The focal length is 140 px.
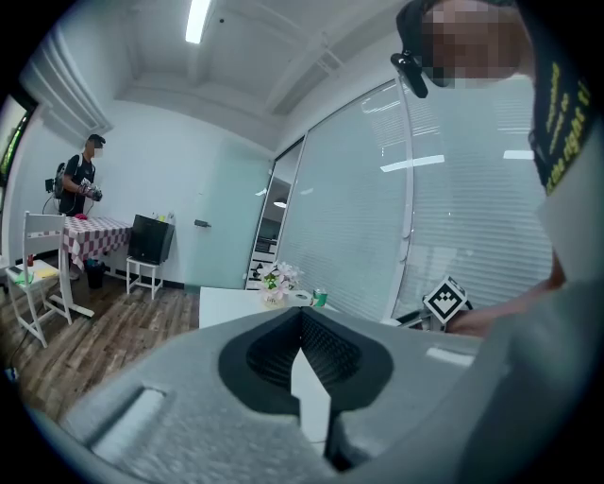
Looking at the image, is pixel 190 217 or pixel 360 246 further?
pixel 190 217

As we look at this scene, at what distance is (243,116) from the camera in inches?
77.65

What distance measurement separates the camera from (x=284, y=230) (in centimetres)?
140.3

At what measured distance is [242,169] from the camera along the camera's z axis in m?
2.06

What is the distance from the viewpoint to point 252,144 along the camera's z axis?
211.1 cm

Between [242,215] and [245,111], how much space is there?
1965 mm

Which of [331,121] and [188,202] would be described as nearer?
[331,121]

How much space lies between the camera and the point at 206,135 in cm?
166.9

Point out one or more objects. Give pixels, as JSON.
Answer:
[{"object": "person", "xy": [81, 180]}]

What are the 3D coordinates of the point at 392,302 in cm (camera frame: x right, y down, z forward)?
(38.0, 27.2, 51.1)

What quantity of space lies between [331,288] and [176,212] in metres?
2.19

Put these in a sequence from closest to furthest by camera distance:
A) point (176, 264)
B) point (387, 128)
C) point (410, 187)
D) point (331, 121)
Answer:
point (410, 187) < point (387, 128) < point (331, 121) < point (176, 264)

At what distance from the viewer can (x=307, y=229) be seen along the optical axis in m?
1.12

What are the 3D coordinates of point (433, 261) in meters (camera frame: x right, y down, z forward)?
(0.512, 0.089, 0.432)

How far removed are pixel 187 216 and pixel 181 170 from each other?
0.67 m

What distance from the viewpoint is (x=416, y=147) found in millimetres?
528

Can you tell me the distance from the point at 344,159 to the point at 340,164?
0.05m

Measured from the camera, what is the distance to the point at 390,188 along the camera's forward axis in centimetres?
62.8
